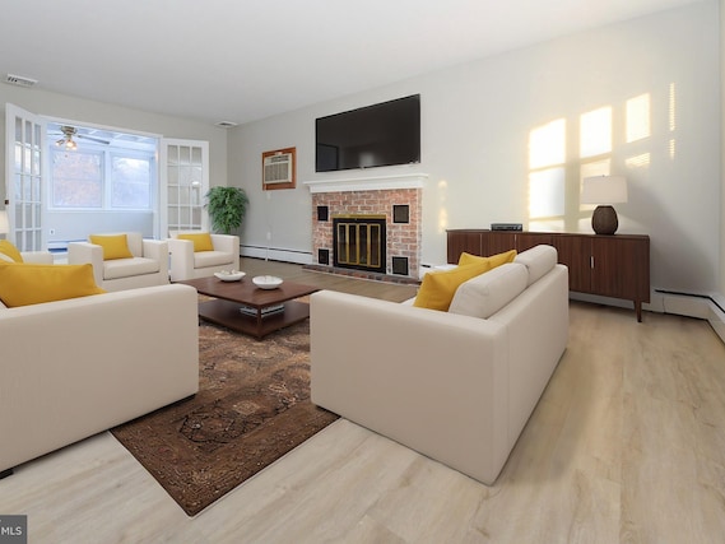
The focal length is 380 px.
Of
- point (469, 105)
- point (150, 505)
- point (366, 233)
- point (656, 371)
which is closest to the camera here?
point (150, 505)

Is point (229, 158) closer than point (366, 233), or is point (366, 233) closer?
point (366, 233)

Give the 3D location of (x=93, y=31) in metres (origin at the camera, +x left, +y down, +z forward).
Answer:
(2.60, -2.33, 3.61)

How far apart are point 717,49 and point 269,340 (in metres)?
4.28

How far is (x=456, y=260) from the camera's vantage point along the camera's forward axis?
4279 mm

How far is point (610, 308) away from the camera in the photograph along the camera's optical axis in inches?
148

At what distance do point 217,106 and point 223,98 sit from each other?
1.55ft

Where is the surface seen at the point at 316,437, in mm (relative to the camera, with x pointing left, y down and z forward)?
(187, 666, 1542)

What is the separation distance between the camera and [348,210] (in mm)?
5789

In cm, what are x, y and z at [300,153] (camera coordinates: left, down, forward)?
(108, -203, 653)

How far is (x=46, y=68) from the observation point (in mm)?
4449

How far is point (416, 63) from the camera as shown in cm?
459

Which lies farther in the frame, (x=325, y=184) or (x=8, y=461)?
(x=325, y=184)

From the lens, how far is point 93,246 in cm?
365

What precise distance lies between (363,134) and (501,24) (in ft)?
7.58

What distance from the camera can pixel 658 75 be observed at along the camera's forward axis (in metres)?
3.51

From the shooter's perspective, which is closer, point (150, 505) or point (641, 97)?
point (150, 505)

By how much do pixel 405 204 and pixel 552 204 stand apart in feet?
5.82

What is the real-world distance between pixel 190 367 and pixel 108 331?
44 centimetres

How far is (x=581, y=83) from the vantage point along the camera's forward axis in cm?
389

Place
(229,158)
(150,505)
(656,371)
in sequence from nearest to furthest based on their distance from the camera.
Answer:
(150,505) < (656,371) < (229,158)

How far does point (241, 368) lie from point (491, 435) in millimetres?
1476

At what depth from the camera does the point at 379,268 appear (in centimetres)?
551
